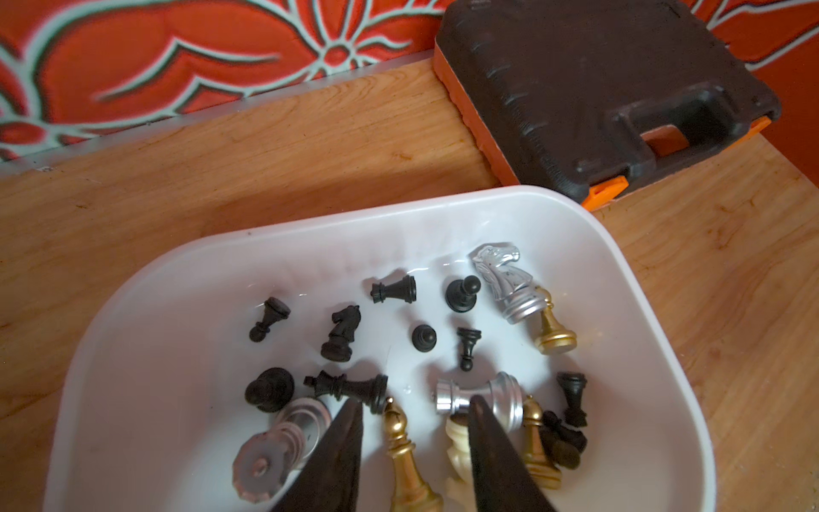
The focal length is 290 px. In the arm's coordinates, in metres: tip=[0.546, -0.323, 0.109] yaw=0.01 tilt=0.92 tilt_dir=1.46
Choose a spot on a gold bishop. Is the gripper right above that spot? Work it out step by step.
Gold bishop: at (401, 447)
Where the gripper would land: (394, 403)
Gap right in the image ~ 0.004 m
Gap up in the image ~ -0.019 m
Image right, in the arm's axes = (cos(yaw), sin(yaw)) = (cos(0.01), sin(0.01)) = (1.000, 0.010)
Image up, in the arm's axes = (-sin(yaw), cos(yaw)) = (-0.010, 1.000)
Move = gap right * image right + gap up * image up = 0.004 * (1.000, 0.010) + (-0.019) * (-0.010, 1.000) = (0.004, -0.019) m
New position = tip + move = (0.546, -0.323) + (0.004, -0.019) = (0.550, -0.342) m
Distance to move = sqrt(0.004**2 + (-0.019)**2) = 0.019 m
Lined up (within 0.02 m)? 0.019 < 0.02, so yes
